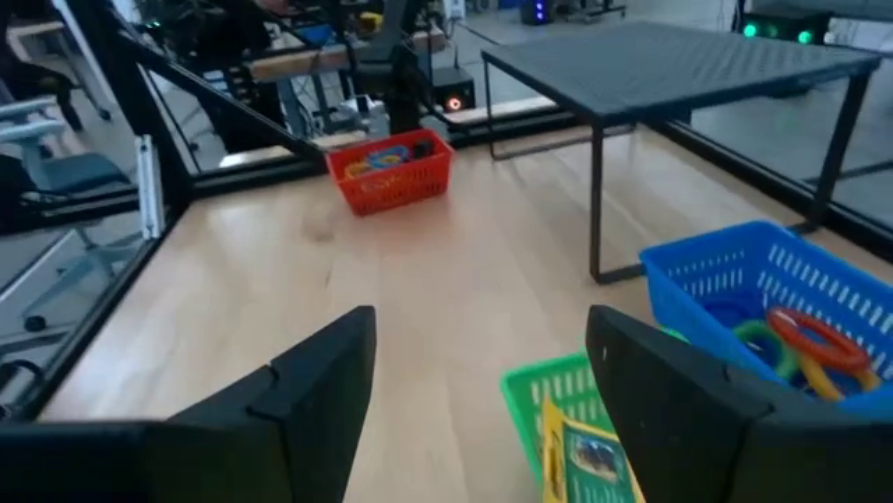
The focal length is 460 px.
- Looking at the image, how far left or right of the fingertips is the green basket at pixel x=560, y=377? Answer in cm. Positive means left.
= -5.8
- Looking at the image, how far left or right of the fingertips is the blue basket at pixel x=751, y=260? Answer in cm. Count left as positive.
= -23.3
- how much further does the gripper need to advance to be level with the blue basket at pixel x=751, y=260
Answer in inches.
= 9.3
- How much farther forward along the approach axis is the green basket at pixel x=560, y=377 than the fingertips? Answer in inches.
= 5.1
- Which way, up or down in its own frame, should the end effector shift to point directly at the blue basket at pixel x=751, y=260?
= down
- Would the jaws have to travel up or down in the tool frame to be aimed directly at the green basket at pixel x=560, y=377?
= down
